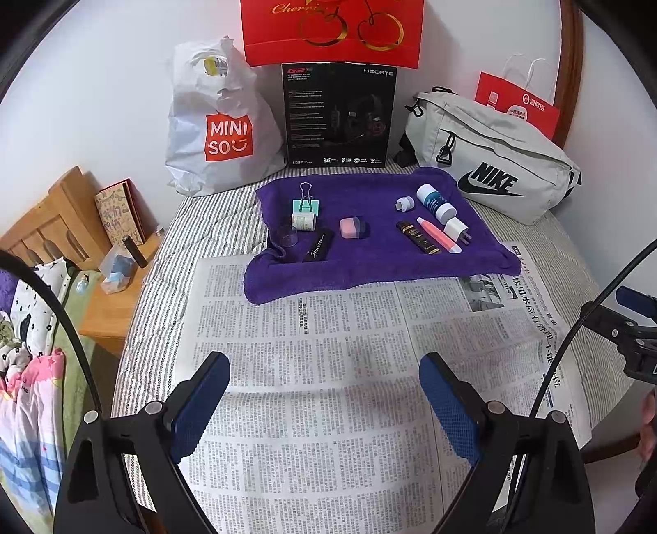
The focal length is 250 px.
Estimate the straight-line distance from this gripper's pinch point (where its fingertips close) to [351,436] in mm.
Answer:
128

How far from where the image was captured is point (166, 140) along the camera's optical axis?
46.8cm

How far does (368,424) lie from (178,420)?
191mm

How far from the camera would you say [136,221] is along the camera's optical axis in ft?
1.938

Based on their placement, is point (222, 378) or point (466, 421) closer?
point (466, 421)

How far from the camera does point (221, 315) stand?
0.943 feet

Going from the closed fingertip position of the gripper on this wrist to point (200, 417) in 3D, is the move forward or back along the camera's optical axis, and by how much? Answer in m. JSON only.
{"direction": "back", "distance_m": 0.056}

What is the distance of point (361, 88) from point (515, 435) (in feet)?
1.669

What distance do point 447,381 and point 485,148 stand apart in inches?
18.71

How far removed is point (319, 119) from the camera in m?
0.407

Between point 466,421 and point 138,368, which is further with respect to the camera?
point 138,368

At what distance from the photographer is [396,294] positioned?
0.305 meters

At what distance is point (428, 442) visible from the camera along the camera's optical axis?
19.3cm

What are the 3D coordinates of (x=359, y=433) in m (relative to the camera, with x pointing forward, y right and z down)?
(0.203, 0.032, 0.136)

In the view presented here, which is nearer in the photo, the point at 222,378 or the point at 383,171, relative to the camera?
the point at 222,378

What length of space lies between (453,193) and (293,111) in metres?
0.334

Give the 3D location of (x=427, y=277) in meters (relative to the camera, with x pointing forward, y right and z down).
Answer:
(0.318, 0.137, -0.010)

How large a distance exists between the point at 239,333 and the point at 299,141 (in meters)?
0.386

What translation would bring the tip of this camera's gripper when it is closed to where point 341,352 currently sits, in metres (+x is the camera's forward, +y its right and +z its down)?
(0.129, 0.018, 0.035)

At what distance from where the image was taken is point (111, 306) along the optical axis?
49.2cm

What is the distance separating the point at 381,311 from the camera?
291 millimetres

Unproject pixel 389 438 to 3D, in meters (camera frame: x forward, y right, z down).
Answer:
(0.199, 0.061, 0.143)

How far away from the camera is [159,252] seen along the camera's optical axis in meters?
0.360

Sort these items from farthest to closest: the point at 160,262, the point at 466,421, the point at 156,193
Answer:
1. the point at 156,193
2. the point at 160,262
3. the point at 466,421

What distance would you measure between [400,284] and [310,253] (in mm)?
123

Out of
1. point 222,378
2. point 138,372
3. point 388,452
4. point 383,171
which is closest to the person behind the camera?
point 222,378

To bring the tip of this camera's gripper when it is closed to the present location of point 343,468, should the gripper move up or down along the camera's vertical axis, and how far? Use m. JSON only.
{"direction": "down", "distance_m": 0.131}
